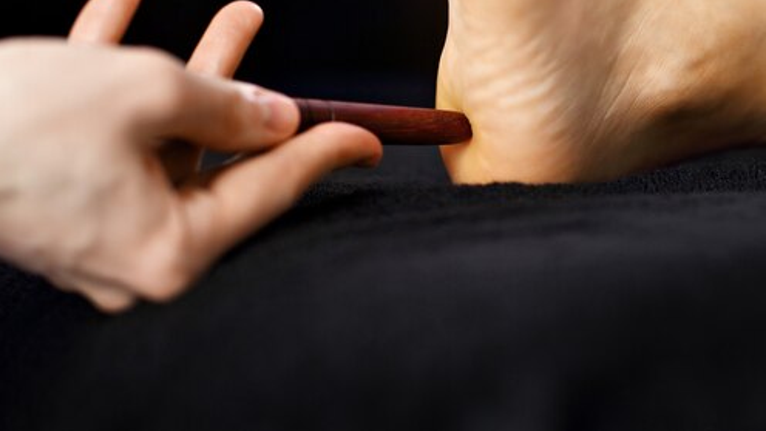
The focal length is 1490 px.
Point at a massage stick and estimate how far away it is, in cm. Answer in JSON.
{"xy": [389, 121], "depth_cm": 53.5}
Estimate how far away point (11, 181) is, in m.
0.386
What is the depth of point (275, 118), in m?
0.461
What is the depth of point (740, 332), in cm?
41.5
